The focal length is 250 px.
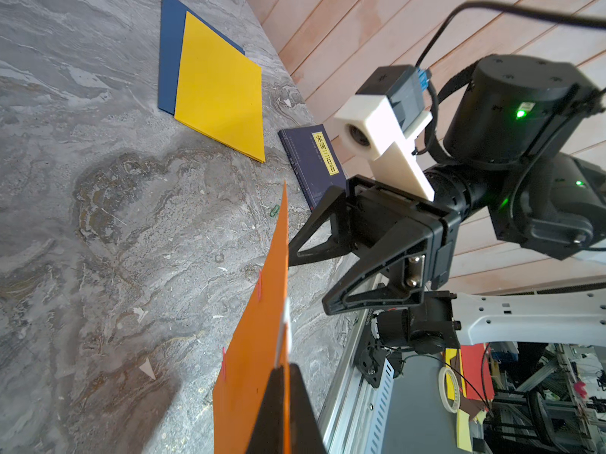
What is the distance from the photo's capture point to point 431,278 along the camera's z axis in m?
0.18

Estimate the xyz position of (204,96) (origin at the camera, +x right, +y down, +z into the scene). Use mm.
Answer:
(-148, -182, 373)

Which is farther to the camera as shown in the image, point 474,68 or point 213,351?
point 213,351

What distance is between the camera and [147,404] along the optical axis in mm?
217

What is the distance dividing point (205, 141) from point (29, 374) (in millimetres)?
288

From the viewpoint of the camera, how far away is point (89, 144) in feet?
0.81

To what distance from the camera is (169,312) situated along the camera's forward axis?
252 millimetres

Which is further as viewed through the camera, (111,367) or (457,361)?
(457,361)

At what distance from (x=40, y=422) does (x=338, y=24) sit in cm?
71.6

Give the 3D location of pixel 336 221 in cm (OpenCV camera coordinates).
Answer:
(2.8, -0.4, 22.4)

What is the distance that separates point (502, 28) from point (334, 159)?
345 mm

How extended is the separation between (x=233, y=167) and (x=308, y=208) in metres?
0.16

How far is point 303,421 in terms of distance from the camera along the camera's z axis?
0.07m

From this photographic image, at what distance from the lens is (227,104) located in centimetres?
40.1

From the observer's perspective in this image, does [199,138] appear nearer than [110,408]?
No

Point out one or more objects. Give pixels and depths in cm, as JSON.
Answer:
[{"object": "yellow document", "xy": [224, 90], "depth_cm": 40.5}, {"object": "navy book", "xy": [305, 156], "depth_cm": 49.7}, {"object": "dark blue document", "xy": [166, 59], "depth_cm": 34.5}]

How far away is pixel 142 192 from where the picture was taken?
0.882ft

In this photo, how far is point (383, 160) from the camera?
18.4 cm
